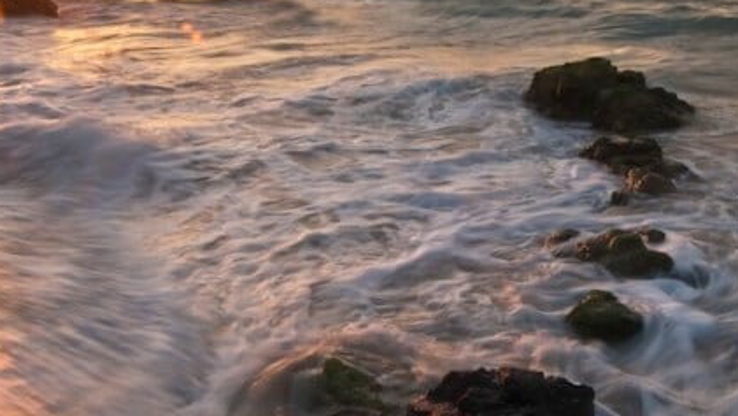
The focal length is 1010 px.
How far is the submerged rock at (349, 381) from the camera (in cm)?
545.3
